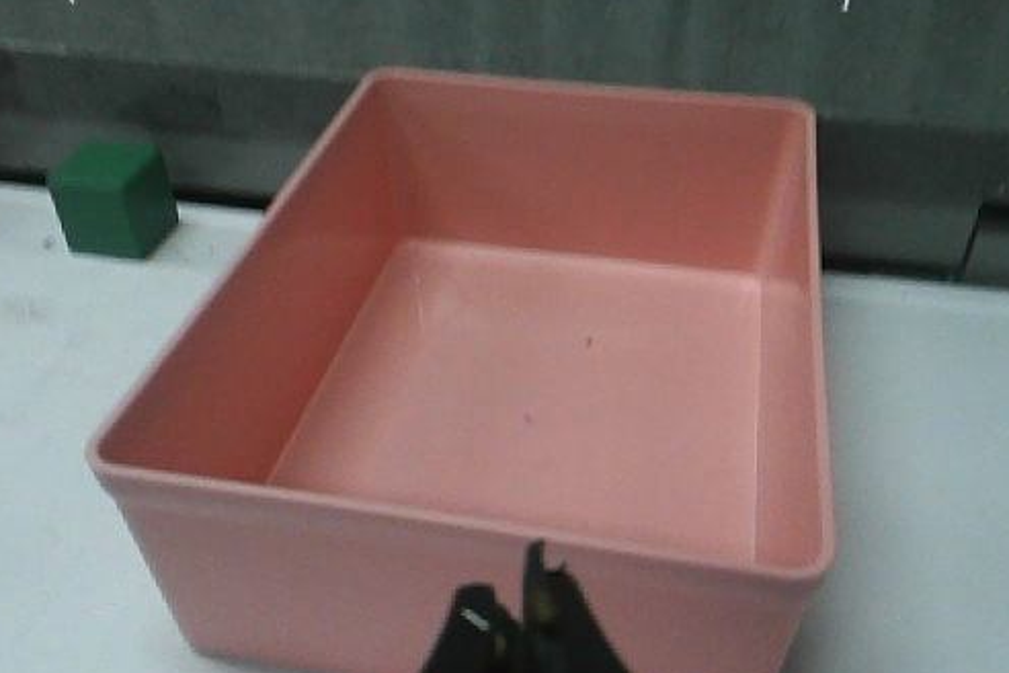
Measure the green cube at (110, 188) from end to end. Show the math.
Real size: about 7.2 cm
Edge pixels: (97, 141), (129, 256)
Size in the image = sqrt((129 - 97)^2 + (256 - 141)^2) = 119 px
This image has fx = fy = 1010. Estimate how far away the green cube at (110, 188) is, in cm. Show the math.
Depth = focal length * real size / size in the image = 1010 * 7.2 / 119 = 61.1 cm
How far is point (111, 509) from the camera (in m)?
0.452
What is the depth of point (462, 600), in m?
0.107
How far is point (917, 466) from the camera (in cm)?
47.0
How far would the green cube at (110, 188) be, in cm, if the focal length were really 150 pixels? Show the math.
Depth = focal length * real size / size in the image = 150 * 7.2 / 119 = 9.1 cm
